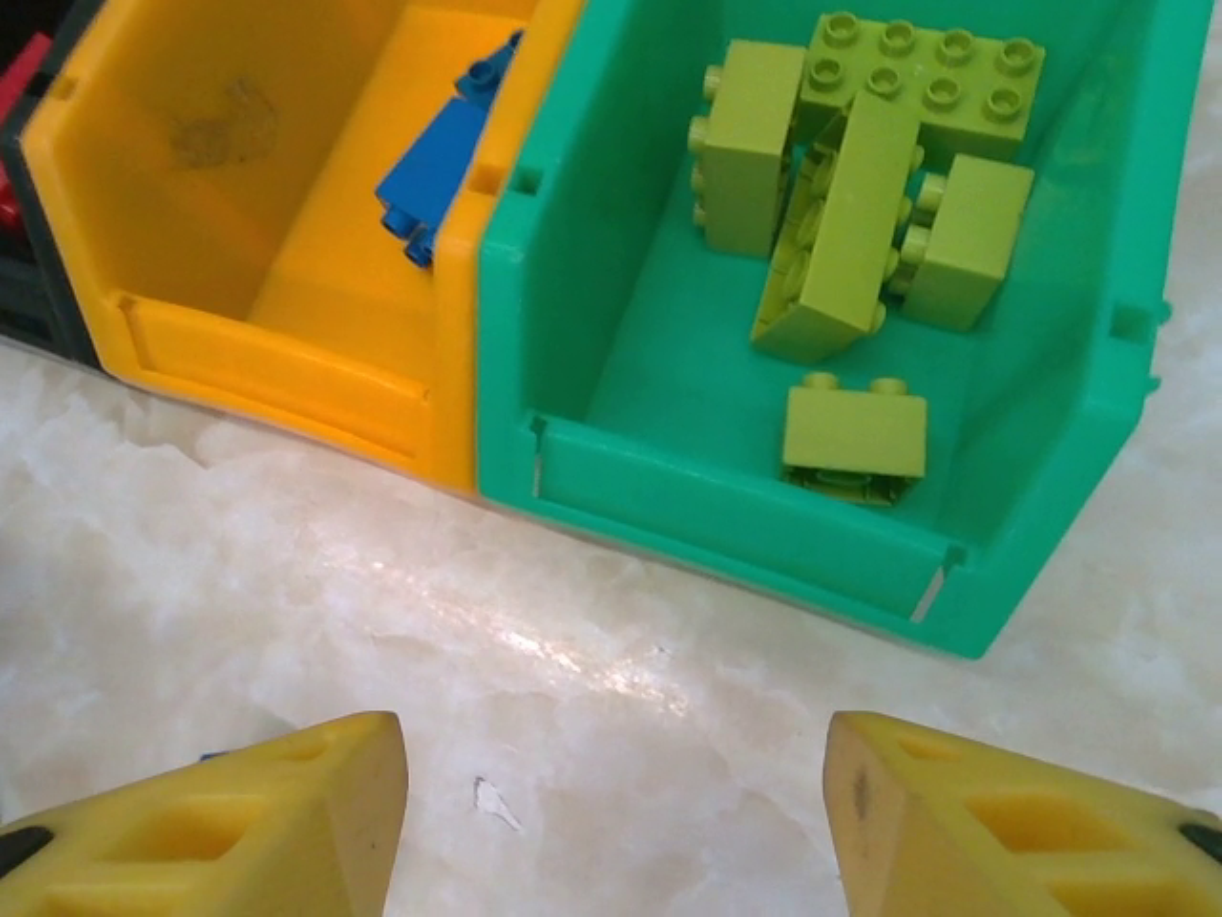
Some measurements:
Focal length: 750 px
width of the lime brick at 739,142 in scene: 2.5 centimeters
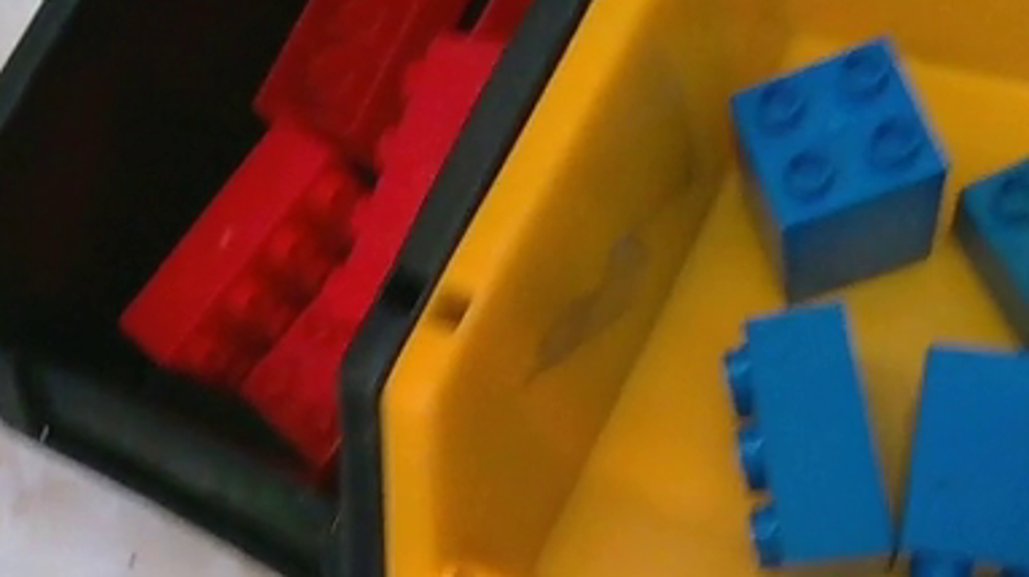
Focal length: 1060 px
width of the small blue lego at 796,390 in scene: 2.3 centimeters
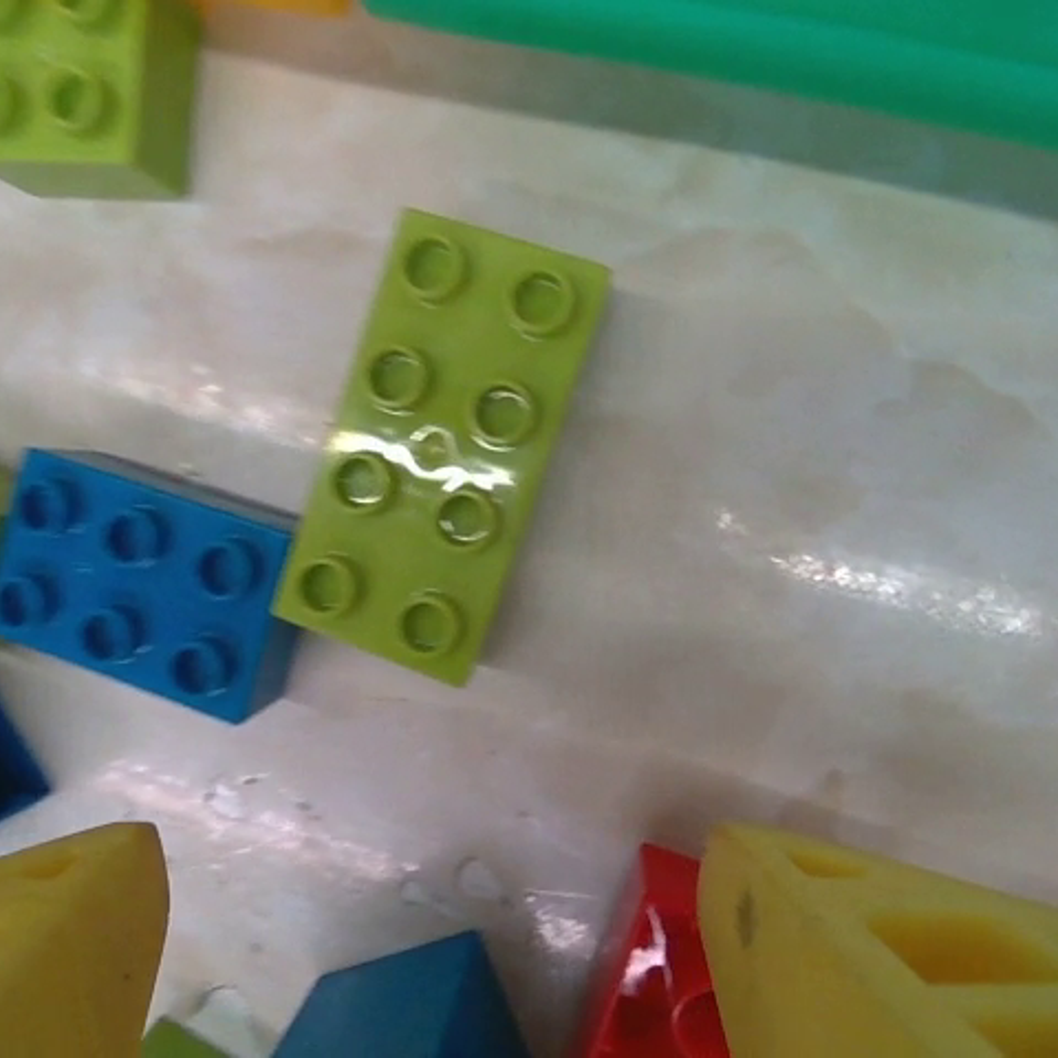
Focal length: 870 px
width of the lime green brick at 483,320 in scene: 3.0 centimeters
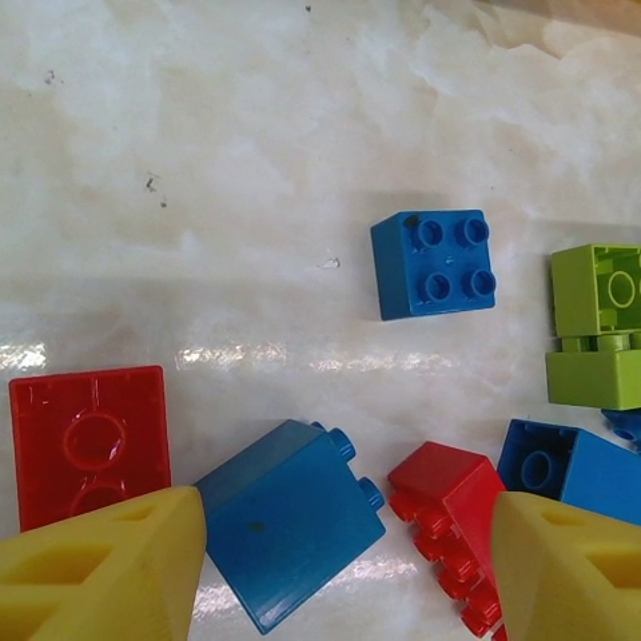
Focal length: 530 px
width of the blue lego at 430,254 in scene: 3.6 centimeters
